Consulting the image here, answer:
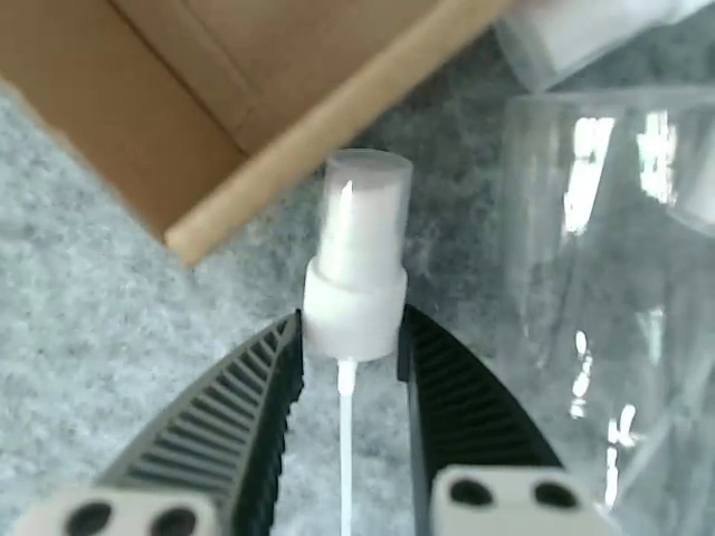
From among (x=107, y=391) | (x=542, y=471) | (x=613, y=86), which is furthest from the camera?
(x=107, y=391)

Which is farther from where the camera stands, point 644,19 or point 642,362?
point 642,362

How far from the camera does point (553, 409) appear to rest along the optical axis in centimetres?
13.3

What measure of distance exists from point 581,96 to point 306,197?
0.201ft

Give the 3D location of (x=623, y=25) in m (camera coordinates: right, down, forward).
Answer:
(0.047, -0.044, 0.089)

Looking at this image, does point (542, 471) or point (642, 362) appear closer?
point (542, 471)

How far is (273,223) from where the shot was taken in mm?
118

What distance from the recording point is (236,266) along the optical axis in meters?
0.124

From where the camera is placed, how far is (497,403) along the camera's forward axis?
0.093m

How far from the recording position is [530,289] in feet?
0.395

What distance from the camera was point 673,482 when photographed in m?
0.141

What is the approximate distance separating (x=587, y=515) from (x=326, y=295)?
0.062 m

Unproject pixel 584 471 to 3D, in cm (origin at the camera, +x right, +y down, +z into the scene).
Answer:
(6.2, 5.5, 13.9)

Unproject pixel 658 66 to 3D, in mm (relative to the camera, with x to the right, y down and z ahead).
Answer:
(59, -41, 100)

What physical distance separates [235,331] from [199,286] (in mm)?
15

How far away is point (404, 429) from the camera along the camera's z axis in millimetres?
138

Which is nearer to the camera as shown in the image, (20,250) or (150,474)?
(150,474)

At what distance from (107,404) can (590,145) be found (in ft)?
0.450

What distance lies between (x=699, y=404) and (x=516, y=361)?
0.051m

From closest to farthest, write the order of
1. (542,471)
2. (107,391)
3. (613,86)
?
(542,471) → (613,86) → (107,391)

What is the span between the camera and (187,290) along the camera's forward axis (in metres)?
0.126

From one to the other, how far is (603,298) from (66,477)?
0.158m

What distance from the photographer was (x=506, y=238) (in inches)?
4.58
